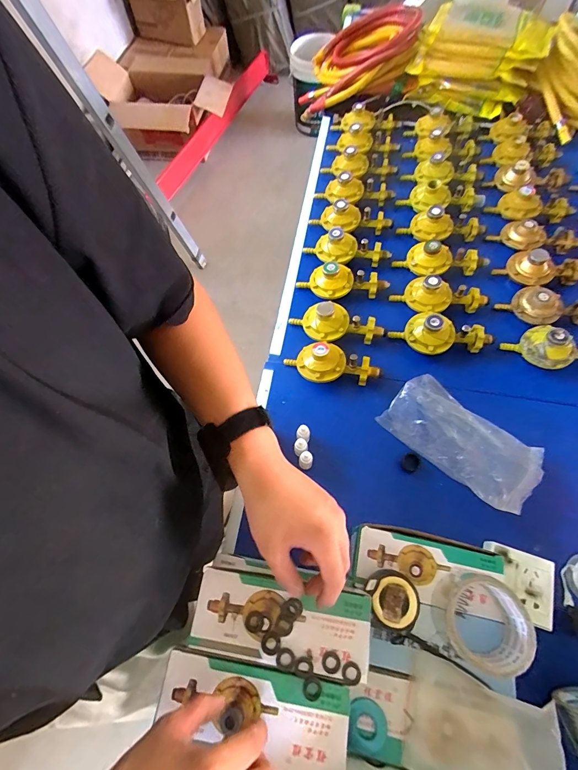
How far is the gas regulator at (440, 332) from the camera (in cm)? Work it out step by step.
Edges: (386, 335), (492, 336)
Physical size: about 18.6 cm
Apparent size = sqrt((492 - 386)^2 + (336 - 335)^2) = 106 px
Focal length: about 350 px
Depth = focal length * physical size / apparent size = 350 * 18.6 / 106 = 61.4 cm
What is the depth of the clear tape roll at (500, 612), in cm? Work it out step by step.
Edges: (491, 576), (491, 675)
Physical size: about 11.2 cm
Apparent size = 675 - 576 = 99 px
Depth = focal length * physical size / apparent size = 350 * 11.2 / 99 = 39.6 cm
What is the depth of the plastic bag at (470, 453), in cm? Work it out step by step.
Edges: (394, 398), (534, 489)
Physical size: about 26.9 cm
Apparent size = sqrt((534 - 394)^2 + (489 - 398)^2) = 167 px
Depth = focal length * physical size / apparent size = 350 * 26.9 / 167 = 56.4 cm
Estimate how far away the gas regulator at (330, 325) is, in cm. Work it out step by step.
Edges: (288, 322), (384, 329)
Physical size: about 17.4 cm
Apparent size = sqrt((384 - 288)^2 + (329 - 322)^2) = 96 px
Depth = focal length * physical size / apparent size = 350 * 17.4 / 96 = 63.4 cm
